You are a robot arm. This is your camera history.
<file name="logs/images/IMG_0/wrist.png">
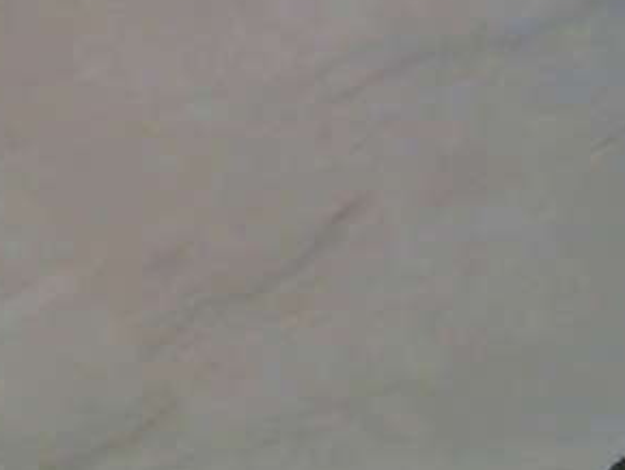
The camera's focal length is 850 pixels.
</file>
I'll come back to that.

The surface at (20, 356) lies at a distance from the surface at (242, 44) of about 157 mm.
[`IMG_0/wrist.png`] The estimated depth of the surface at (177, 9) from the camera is 370 mm.
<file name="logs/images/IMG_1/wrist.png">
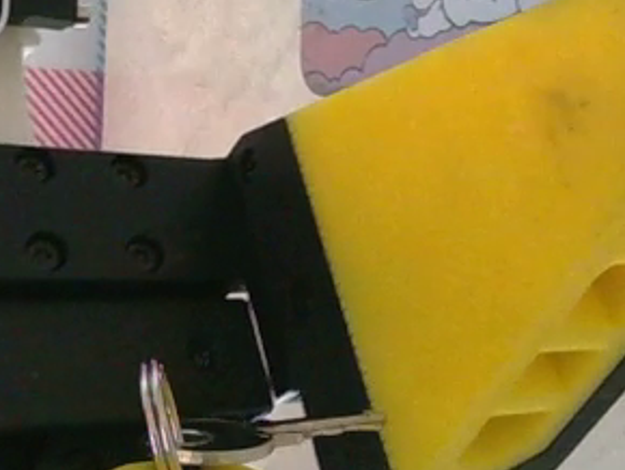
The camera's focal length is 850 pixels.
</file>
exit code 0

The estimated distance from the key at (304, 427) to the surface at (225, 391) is 21 mm.
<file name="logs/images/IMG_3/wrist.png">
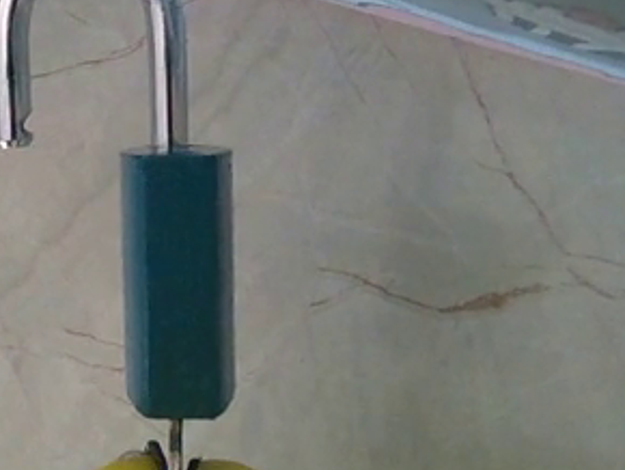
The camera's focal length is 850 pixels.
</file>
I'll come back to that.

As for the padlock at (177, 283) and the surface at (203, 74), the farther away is the surface at (203, 74).
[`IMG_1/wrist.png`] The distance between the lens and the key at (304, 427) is 113 mm.
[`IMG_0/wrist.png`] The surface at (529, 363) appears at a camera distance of 276 mm.
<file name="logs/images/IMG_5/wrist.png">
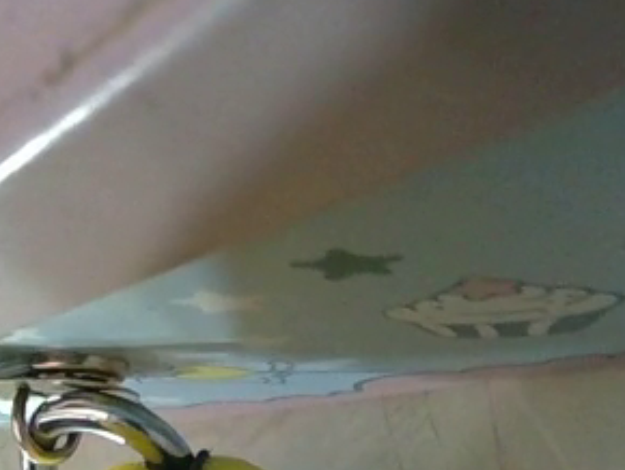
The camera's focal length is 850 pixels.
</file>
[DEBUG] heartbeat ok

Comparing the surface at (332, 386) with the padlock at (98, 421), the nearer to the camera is the padlock at (98, 421).
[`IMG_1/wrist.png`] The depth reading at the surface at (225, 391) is 130 mm.
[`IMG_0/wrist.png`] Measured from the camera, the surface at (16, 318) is 309 mm away.
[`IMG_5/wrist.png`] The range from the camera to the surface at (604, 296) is 67 mm.
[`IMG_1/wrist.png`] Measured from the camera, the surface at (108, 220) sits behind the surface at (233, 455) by 33 mm.
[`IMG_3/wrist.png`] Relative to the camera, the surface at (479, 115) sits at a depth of 108 mm.
